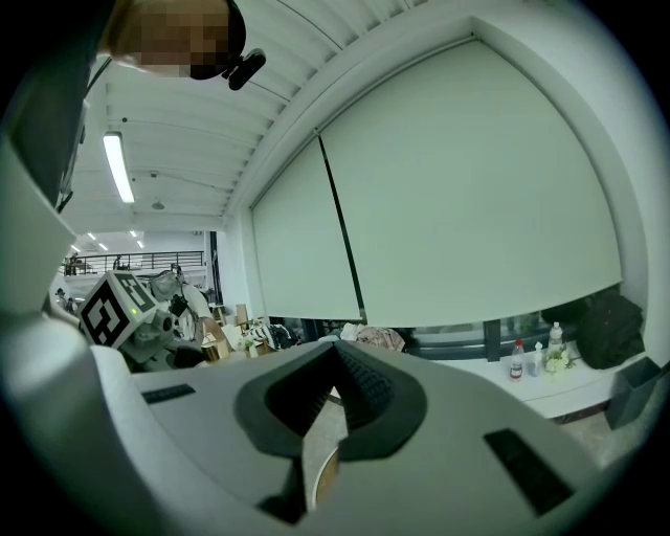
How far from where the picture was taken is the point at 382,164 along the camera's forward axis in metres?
0.984

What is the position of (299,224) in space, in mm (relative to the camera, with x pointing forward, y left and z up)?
(1591, 384, 416)

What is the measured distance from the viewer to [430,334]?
3.670ft

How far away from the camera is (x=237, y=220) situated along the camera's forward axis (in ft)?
7.860

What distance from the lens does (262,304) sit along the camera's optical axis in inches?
89.39

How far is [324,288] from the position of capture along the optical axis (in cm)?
141.6

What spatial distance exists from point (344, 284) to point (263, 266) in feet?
4.946

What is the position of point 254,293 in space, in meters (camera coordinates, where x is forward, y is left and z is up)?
(2.234, 1.247, -0.439)

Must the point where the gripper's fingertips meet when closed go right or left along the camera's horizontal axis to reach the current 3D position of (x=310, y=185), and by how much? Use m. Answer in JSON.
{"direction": "left", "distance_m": 0.257}

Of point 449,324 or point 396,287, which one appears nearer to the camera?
point 449,324

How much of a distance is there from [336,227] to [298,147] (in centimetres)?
114.7

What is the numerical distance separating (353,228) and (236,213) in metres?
2.368

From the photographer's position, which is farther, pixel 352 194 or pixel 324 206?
pixel 324 206

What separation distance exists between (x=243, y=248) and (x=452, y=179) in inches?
103.51

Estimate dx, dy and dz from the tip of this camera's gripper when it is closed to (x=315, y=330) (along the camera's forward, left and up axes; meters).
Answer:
(1.670, 0.245, -0.718)

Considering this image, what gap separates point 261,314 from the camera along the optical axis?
2226 millimetres

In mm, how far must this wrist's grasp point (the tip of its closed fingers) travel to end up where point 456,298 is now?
947

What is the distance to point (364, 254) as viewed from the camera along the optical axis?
3.715ft

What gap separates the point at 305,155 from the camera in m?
1.500

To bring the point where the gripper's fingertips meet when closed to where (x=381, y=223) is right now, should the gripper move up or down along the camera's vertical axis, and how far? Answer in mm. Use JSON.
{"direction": "up", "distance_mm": 331}

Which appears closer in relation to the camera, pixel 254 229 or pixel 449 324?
pixel 449 324

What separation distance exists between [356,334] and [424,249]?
2.397 ft

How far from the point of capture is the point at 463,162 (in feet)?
2.179

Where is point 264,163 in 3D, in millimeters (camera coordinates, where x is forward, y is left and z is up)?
(1672, 900, 1249)

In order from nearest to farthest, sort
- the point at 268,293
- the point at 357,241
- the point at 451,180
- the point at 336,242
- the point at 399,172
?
the point at 451,180
the point at 399,172
the point at 357,241
the point at 336,242
the point at 268,293

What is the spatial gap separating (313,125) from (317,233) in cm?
115.7

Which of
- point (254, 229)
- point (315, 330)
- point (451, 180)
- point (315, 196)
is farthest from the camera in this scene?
point (254, 229)
